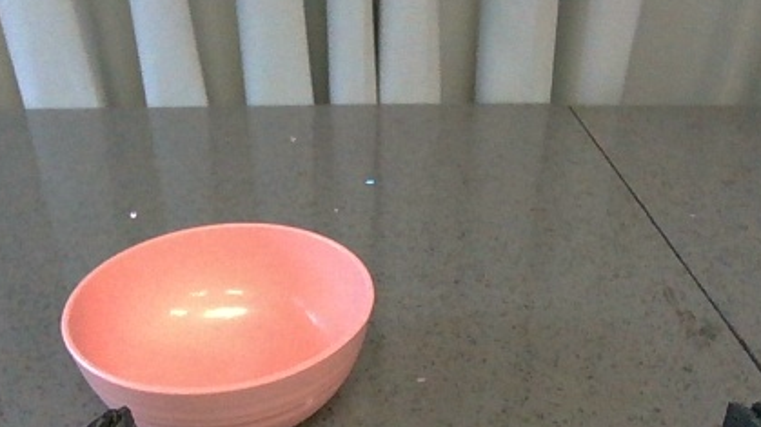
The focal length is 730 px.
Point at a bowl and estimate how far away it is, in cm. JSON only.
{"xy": [222, 329], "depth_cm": 37.8}
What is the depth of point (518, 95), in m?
0.73
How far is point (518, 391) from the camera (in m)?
0.34
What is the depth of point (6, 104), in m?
0.76
